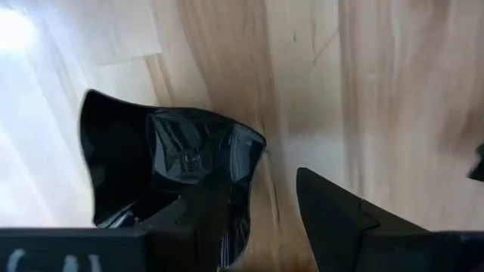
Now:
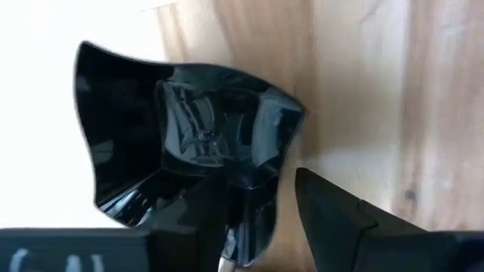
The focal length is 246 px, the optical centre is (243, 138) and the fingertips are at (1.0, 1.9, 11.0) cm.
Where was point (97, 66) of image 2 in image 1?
[98, 109]
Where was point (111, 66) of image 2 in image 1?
[111, 109]
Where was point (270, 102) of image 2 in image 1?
[242, 132]
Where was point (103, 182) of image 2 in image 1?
[100, 203]
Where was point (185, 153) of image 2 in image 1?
[170, 171]
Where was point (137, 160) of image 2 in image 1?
[130, 185]
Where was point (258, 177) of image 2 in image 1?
[235, 191]
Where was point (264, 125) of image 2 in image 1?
[238, 149]
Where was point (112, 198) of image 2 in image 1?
[108, 216]
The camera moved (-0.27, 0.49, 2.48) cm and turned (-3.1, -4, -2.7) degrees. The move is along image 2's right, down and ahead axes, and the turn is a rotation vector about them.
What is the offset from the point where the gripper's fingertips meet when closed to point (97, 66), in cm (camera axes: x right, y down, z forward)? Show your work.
Match in image 1: (98, 109)
Lens distortion: small
Corrected for the turn = (98, 109) rotated by (3.1, 4, 2.7) degrees = (121, 91)
Parallax in y = 91 - 66 = 25 px
Pixels from centre = 91 - 138 = -47 px
Depth = (focal length × move down - pixels from centre × move ahead) / parallax = (246 × 0.49 - (-47) × 2.48) / 25 = (120.54 - (-116.56)) / 25 = 237.1 / 25 = 9.5 cm
Right of the camera = (x - centre x) × depth / focal length = (97 - 243) × 9.5 / 246 = -5.6 cm
Down from the camera = (y - centre y) × depth / focal length = (66 - 138) × 9.5 / 246 = -2.8 cm
From the fingertips = (right, down, depth) - fingertips = (-5.6, -2.8, 9.5) - (1.0, 1.9, 11.0) = (-6.6, -4.7, -1.5) cm
Would the fingertips close on that exact spot? no
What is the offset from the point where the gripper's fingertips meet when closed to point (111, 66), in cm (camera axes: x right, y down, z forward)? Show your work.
Match in image 1: (111, 109)
Lens distortion: small
Corrected for the turn = (111, 109) rotated by (3.1, 4, 2.7) degrees = (133, 91)
Parallax in y = 91 - 66 = 25 px
Pixels from centre = 91 - 138 = -47 px
Depth = (focal length × move down - pixels from centre × move ahead) / parallax = (246 × 0.49 - (-47) × 2.48) / 25 = (120.54 - (-116.56)) / 25 = 237.1 / 25 = 9.5 cm
Right of the camera = (x - centre x) × depth / focal length = (111 - 243) × 9.5 / 246 = -5.1 cm
Down from the camera = (y - centre y) × depth / focal length = (66 - 138) × 9.5 / 246 = -2.8 cm
From the fingertips = (right, down, depth) - fingertips = (-5.1, -2.8, 9.5) - (1.0, 1.9, 11.0) = (-6.1, -4.7, -1.5) cm
Would the fingertips close on that exact spot? no
